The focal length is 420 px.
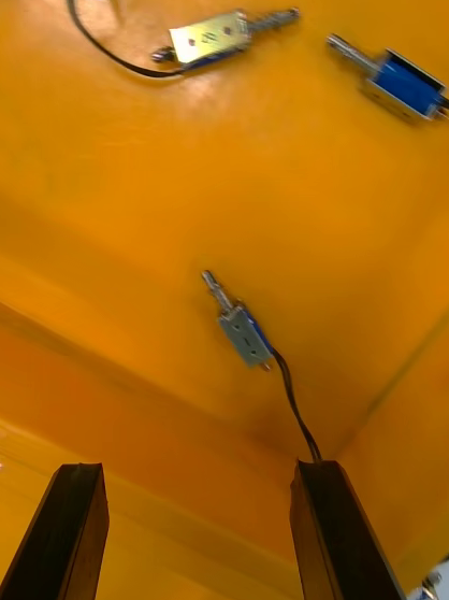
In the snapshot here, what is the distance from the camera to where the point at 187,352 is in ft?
0.723

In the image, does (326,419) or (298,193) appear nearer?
(298,193)

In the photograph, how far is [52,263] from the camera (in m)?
0.204

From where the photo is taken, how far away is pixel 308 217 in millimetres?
199

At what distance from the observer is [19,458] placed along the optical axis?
0.536 feet

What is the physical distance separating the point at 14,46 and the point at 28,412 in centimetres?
15.6

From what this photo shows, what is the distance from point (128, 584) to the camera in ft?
0.889

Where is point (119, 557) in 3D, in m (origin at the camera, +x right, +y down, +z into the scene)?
(-0.065, 0.159, 0.264)

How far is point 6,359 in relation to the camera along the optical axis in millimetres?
183

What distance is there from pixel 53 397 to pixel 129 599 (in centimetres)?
17.7

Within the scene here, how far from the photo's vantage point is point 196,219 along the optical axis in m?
0.199

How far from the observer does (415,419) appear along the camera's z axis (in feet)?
0.676

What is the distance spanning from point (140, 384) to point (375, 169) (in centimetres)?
15.7

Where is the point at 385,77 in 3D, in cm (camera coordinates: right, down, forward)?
(6.5, -9.0, 16.9)

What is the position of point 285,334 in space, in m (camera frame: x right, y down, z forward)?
(0.031, 0.018, 0.218)

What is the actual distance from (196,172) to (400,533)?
17.7 cm

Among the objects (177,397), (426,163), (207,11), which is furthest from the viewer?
(177,397)

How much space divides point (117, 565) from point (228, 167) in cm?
24.7

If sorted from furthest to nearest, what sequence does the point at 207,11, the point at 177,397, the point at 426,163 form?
the point at 177,397, the point at 426,163, the point at 207,11

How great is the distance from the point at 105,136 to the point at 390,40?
0.130m

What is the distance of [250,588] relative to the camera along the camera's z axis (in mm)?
185

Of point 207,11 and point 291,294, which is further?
point 291,294

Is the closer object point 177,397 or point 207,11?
point 207,11
